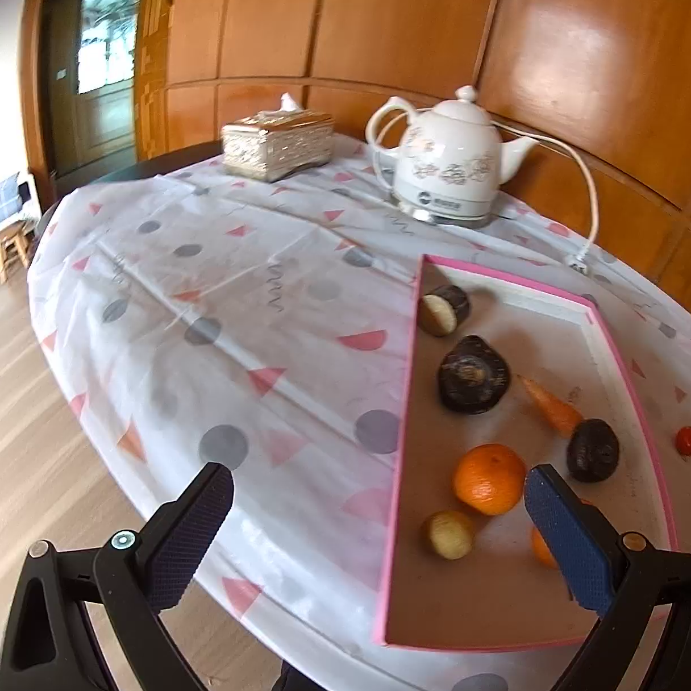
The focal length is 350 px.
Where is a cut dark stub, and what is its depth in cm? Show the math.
Location: (445, 306)
Opposite edges: (426, 294), (458, 325)
Span in the image = √((458 − 426)² + (325 − 294)²) = 45 px
Real span ≈ 3.3 cm
Distance = focal length × real span / span in the image = 350 × 3.3 / 45 = 25.7 cm
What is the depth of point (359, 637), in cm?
13.6
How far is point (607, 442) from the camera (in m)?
0.189
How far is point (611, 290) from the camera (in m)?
0.414
